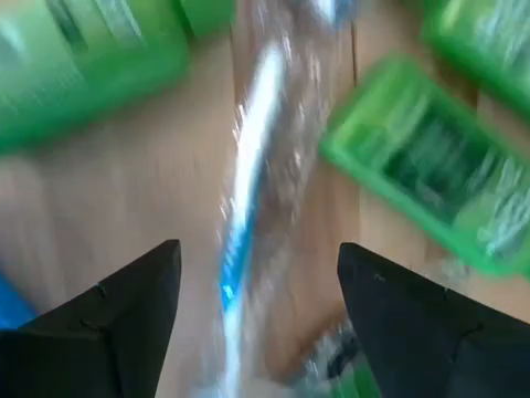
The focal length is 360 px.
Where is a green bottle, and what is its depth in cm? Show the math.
Position in the image: (407, 139)
Endpoints: (429, 233), (503, 143)
Span in the image = sqrt((503 - 429)**2 + (233 - 143)**2) = 117 px
Actual span ~ 3.4 cm
Distance = focal length * actual span / span in the image = 360 * 3.4 / 117 = 10.5 cm
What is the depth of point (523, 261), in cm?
11.2
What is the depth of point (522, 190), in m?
0.107
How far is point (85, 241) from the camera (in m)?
0.134
